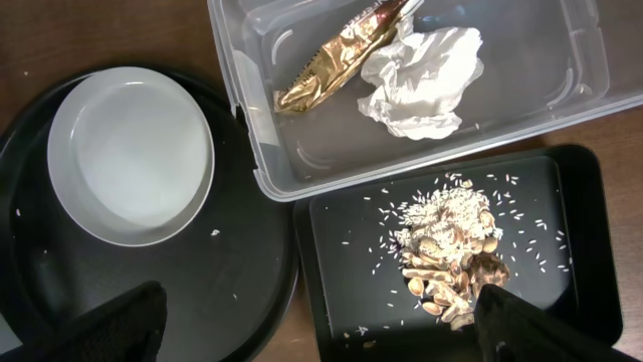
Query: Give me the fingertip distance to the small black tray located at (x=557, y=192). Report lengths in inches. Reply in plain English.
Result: Approximately 12.7 in.
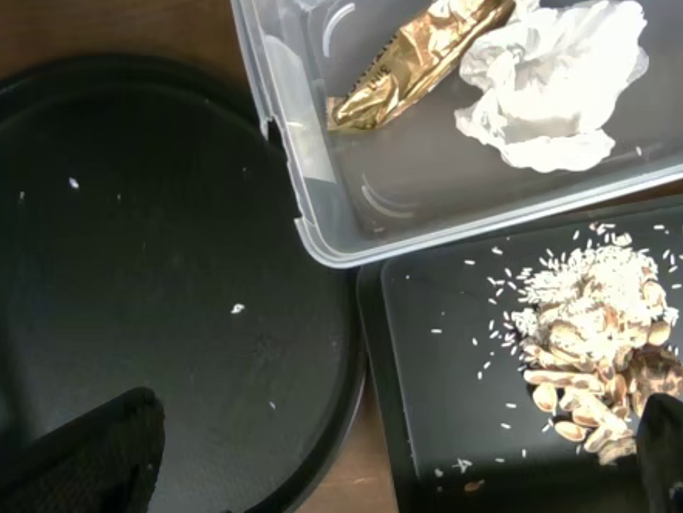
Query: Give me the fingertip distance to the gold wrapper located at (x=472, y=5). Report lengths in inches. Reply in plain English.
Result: Approximately 10.8 in.
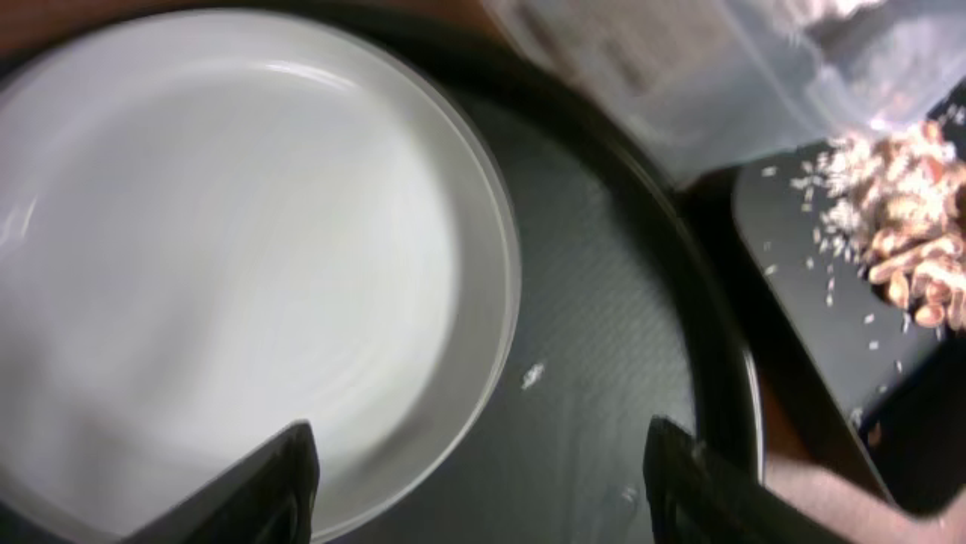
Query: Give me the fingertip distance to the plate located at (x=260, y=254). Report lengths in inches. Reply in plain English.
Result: Approximately 5.2 in.
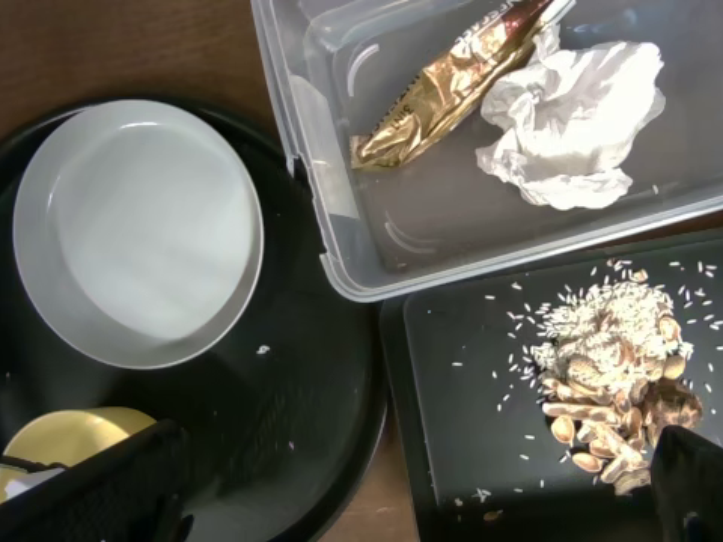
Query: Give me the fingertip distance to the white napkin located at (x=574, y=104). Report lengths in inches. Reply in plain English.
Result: Approximately 9.3 in.
